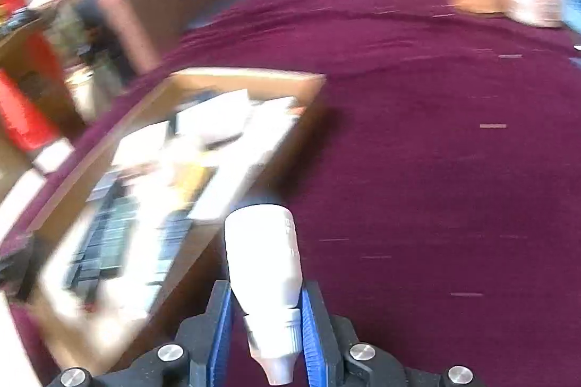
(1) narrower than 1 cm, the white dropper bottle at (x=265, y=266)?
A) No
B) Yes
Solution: A)
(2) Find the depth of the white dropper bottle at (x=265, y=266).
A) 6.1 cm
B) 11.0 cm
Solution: B)
